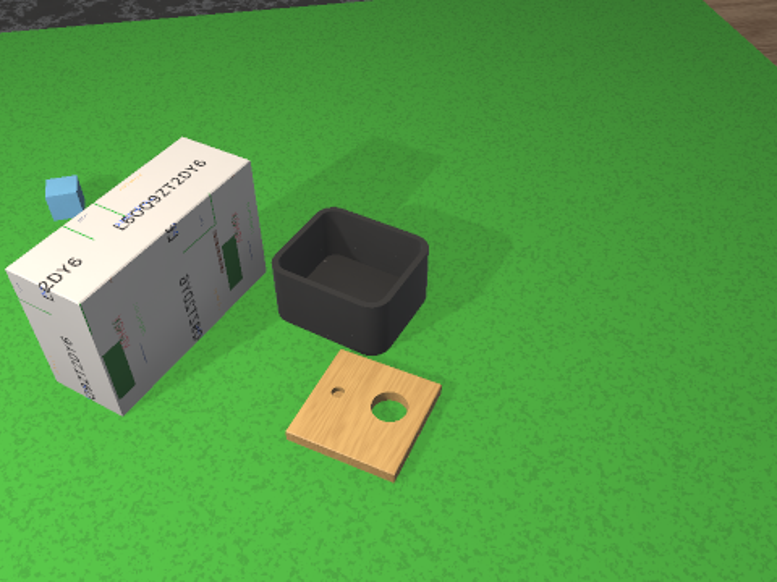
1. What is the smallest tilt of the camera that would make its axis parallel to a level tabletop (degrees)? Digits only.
44
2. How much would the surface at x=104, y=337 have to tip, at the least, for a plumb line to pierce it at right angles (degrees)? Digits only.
90
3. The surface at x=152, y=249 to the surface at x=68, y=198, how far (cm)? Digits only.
19.2
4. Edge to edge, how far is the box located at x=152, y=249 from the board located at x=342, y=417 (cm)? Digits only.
8.8
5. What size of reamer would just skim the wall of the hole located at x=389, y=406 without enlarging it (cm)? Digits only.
2.2
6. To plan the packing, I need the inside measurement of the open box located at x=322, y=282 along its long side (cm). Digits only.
7.6
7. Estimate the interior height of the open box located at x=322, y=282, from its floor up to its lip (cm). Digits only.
4.0
